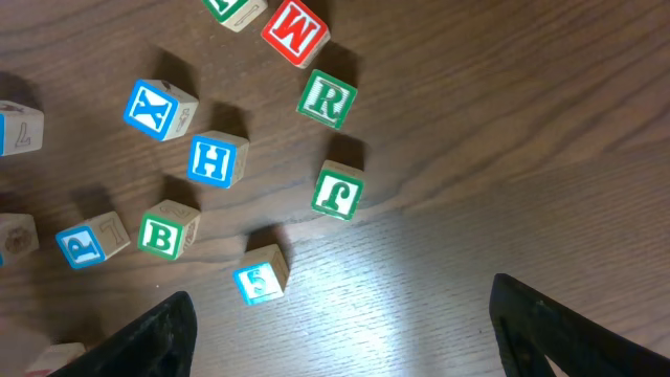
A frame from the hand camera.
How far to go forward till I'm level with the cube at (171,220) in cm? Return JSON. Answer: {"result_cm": 13.6}
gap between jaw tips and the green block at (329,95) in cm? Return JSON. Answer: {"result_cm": 14.8}
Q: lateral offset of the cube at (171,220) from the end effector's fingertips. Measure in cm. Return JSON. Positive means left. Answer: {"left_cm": 11.5}
